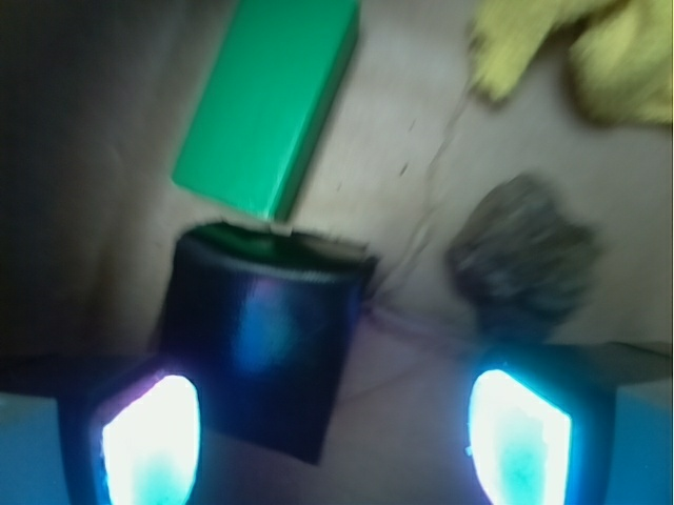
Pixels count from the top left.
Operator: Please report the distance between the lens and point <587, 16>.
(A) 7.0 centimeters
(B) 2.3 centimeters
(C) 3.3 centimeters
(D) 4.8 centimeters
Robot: A
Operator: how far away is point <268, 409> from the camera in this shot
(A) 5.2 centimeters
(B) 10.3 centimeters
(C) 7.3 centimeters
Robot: C
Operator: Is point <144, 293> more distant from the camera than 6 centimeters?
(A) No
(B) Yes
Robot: B
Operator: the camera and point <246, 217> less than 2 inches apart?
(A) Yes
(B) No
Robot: B
